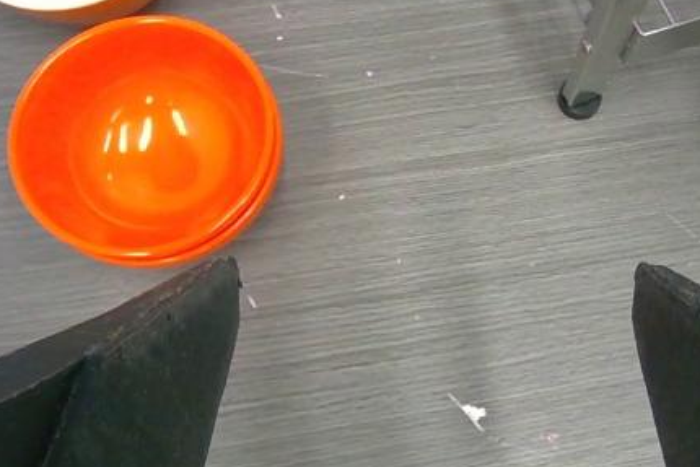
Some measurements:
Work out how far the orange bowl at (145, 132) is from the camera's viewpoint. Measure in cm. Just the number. 32.6
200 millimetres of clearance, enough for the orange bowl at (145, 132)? yes
